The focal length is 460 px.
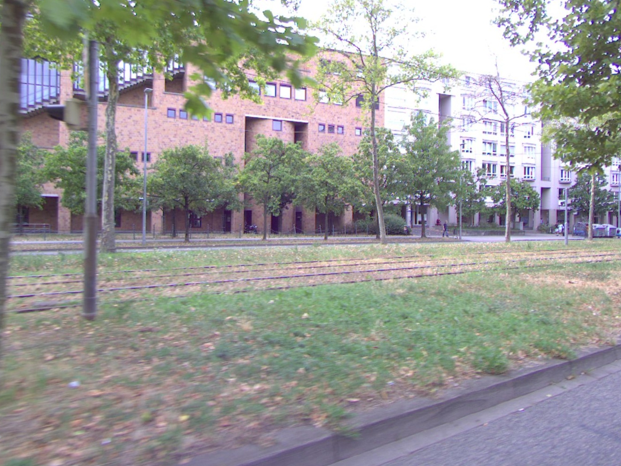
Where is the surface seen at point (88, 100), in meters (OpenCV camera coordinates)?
(-2.77, -1.59, 5.54)

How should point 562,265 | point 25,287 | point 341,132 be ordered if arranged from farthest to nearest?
1. point 341,132
2. point 562,265
3. point 25,287

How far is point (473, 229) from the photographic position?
54771mm

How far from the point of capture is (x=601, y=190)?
208ft

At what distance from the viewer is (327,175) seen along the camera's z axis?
34.4m

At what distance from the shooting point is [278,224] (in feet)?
148

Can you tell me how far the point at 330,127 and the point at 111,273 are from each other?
4482 cm

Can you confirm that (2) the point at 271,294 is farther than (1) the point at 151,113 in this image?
No

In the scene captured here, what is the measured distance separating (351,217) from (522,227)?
82.5 ft

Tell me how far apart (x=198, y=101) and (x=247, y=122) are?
156 ft

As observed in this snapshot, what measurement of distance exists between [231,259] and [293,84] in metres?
10.9

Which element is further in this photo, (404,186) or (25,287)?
(404,186)

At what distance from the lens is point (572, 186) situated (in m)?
63.0

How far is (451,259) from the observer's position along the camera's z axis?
50.3 feet

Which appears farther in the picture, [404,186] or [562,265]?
[404,186]

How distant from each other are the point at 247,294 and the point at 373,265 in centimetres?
609

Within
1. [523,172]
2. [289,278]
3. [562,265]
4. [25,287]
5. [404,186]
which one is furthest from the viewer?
[523,172]

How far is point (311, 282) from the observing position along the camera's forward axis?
9149 millimetres

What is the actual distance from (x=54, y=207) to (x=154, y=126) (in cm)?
1250

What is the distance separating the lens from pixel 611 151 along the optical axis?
33.3ft

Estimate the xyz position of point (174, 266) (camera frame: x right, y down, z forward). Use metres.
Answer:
(-3.58, 0.85, 11.93)

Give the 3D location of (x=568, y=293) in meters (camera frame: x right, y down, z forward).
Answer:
(4.04, 0.90, 7.51)

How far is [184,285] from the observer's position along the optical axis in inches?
345
